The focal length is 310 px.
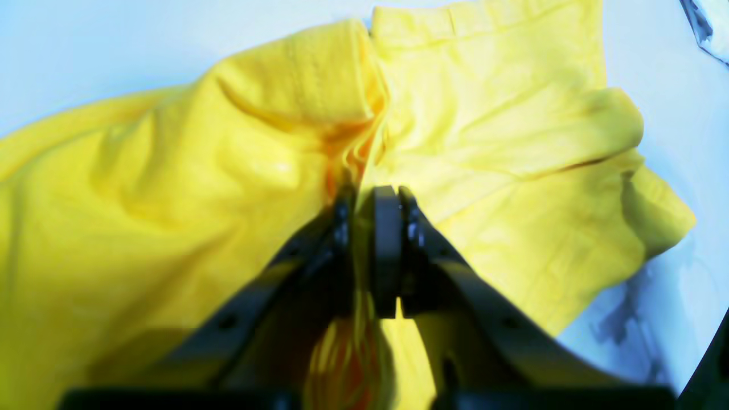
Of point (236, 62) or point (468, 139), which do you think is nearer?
point (236, 62)

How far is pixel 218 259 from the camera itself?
124mm

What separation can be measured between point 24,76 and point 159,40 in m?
0.05

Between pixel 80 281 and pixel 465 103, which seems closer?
pixel 80 281

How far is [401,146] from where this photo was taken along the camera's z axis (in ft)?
0.55

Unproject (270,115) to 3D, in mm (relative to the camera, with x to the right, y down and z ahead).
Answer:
(-42, -39, 129)

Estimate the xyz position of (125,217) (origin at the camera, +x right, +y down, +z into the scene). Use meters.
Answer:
(-0.092, 0.004, 0.115)

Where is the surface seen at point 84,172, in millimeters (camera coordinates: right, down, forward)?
(-106, -13, 113)

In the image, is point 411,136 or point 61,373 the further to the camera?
point 411,136

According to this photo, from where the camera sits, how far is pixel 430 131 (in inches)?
6.98

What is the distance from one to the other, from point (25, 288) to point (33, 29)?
0.363 feet

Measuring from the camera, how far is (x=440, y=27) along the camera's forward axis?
19.1 cm

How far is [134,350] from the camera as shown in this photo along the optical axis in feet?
0.36

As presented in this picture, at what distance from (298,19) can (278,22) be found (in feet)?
0.04

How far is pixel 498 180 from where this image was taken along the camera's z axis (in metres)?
0.18

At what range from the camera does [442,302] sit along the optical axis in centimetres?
7.6

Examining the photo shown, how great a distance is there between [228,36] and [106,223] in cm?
10.6

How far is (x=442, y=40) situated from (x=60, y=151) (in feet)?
0.64

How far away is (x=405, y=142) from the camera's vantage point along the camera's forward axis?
0.17m

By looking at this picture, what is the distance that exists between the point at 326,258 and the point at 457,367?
0.135ft

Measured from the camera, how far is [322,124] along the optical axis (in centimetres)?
13.2
